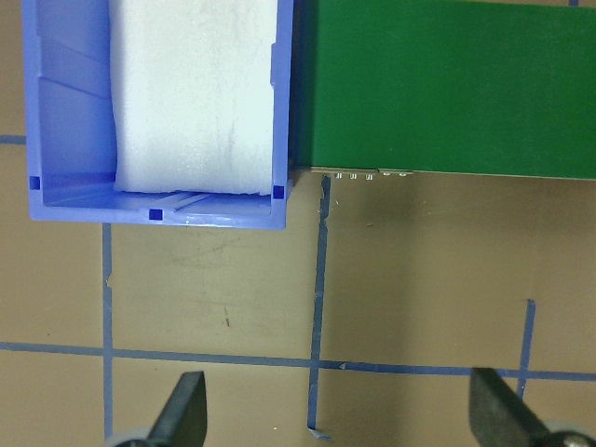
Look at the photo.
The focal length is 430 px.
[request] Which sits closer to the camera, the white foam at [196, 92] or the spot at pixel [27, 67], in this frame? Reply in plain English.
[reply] Of the white foam at [196, 92] and the spot at pixel [27, 67], the camera is closer to the spot at pixel [27, 67].
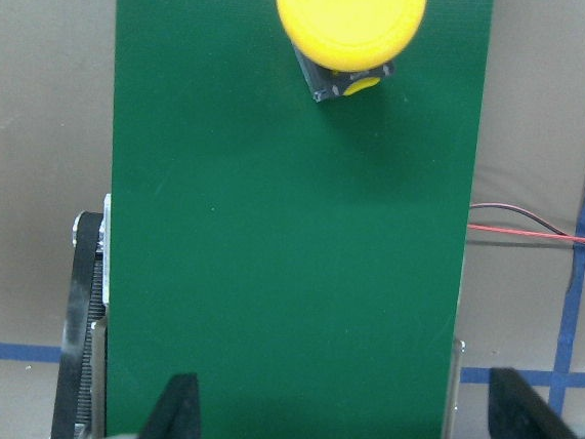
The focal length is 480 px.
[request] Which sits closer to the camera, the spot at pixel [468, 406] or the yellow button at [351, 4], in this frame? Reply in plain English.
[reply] Of the spot at pixel [468, 406] and the yellow button at [351, 4], the camera is closer to the yellow button at [351, 4].
